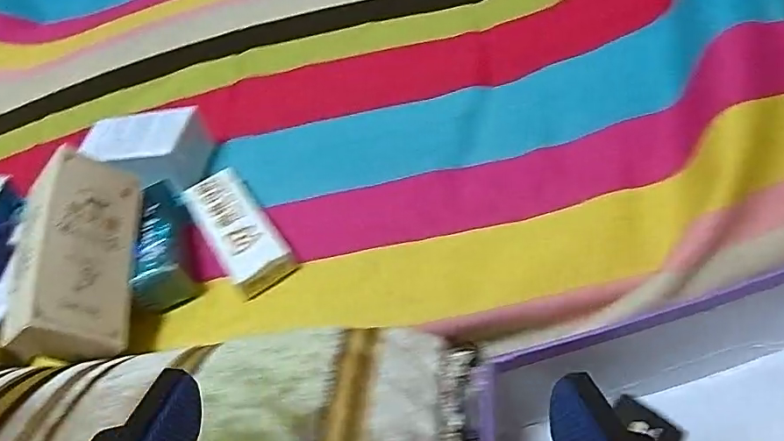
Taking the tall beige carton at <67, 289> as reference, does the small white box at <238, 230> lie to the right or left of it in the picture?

right

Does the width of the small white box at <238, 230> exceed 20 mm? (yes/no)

yes

